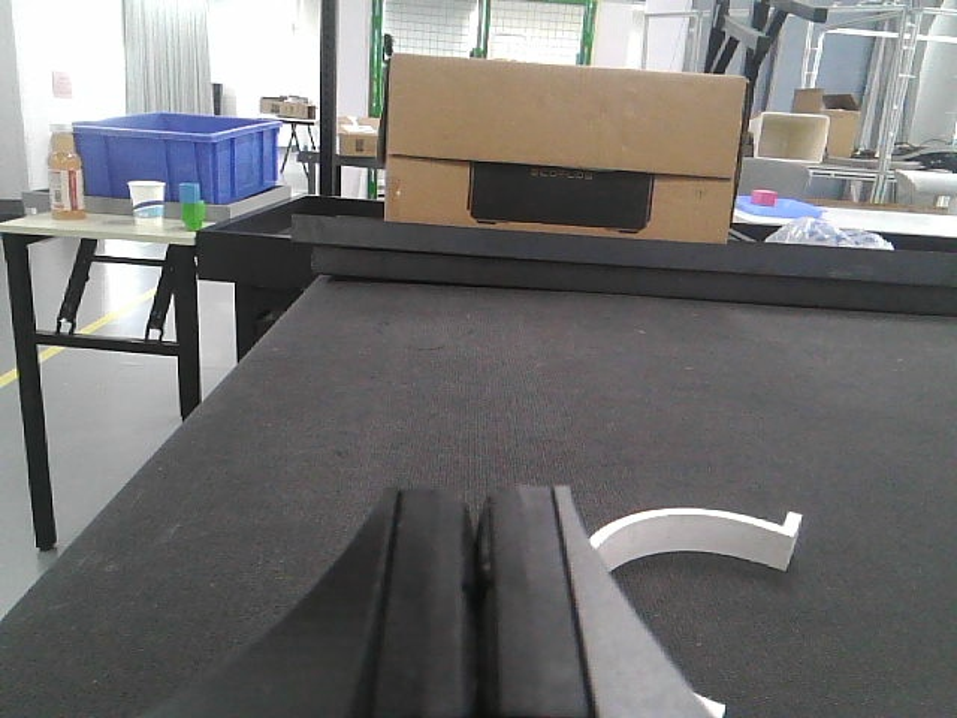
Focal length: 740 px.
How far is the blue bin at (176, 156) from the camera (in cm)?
157.0
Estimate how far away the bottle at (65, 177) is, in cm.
144.9
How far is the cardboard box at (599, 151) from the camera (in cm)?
92.6
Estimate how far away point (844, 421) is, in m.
0.60
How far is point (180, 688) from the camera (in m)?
0.30
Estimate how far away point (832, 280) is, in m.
0.95
